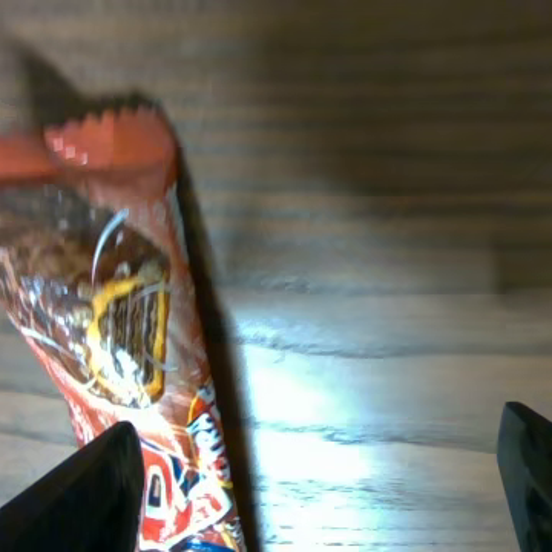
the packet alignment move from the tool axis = left 0.052 m; up 0.042 m
